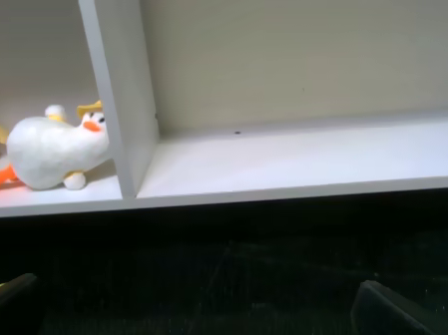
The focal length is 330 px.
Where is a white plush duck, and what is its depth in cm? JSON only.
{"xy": [57, 150], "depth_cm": 32.3}
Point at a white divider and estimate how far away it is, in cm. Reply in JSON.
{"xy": [113, 21], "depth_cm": 28.9}
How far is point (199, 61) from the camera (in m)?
0.437
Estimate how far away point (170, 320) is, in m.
0.295
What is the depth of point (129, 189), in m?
0.315
